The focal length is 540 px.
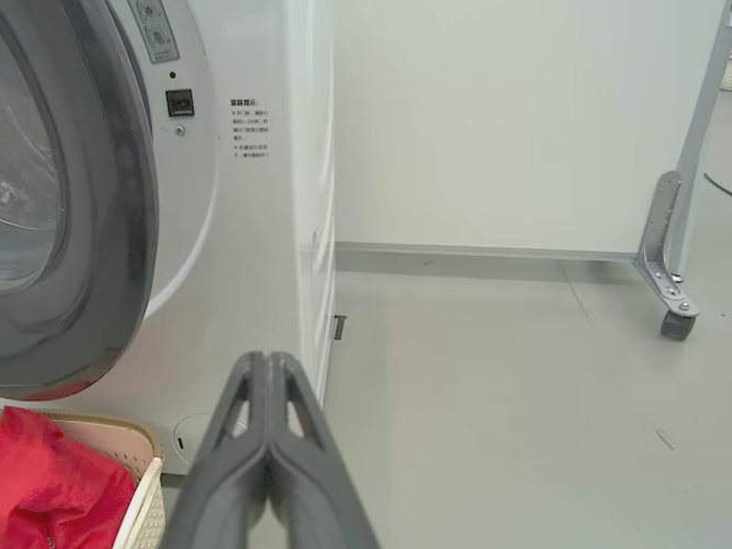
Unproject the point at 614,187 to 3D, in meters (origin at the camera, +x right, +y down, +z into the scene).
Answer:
(0.413, -0.143, 1.044)

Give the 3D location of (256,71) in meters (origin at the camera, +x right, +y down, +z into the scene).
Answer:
(-0.082, -0.149, 0.406)

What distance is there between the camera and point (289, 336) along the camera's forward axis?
19.99 inches

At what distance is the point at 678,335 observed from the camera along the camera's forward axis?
0.986m

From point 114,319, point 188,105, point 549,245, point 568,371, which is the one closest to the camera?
point 114,319

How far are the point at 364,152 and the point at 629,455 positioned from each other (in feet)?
2.090

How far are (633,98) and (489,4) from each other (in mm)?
273

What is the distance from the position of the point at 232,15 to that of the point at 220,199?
13.2cm

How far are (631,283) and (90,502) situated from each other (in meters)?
1.076

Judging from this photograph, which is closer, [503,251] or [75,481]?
[75,481]

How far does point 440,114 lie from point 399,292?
332 mm

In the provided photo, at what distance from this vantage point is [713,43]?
93.6 centimetres

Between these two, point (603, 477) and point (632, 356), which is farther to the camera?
point (632, 356)

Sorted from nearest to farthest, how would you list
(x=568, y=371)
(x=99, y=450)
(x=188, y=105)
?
(x=188, y=105), (x=99, y=450), (x=568, y=371)

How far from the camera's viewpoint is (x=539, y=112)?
0.988 metres

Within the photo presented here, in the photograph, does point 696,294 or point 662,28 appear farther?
point 696,294

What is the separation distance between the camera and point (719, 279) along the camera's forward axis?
1204mm

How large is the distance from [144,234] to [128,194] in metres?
0.027

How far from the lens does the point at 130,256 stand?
1.110 feet

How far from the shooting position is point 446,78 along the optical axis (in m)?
0.963

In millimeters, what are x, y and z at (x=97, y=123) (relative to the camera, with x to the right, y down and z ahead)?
(-162, -94, 310)

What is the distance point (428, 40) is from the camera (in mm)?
937

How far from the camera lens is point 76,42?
11.67 inches
